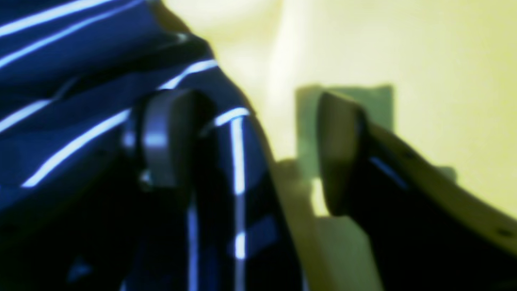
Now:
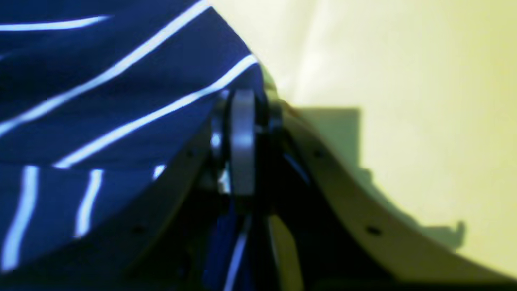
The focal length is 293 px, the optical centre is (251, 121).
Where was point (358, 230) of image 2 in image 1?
on the gripper
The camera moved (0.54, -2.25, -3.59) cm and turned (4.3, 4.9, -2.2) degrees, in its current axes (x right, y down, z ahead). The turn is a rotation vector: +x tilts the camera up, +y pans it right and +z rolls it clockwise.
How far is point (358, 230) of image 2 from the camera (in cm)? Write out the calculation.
In image 1: it moves with the camera, so can't triangulate
Estimated depth ≈ 5.7 cm
